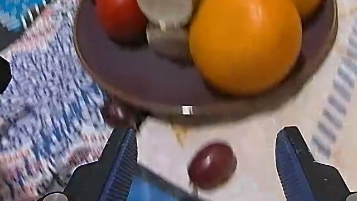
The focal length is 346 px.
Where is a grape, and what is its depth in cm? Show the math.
Position in the image: (211, 164)
Edges: (193, 186), (231, 148)
Apparent span = sqrt((231 - 193)^2 + (186 - 148)^2) = 54 px
Actual span: about 2.8 cm
Depth = focal length * actual span / apparent span = 346 * 2.8 / 54 = 17.9 cm
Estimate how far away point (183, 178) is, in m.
0.179
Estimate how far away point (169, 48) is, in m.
0.219
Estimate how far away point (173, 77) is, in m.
0.221
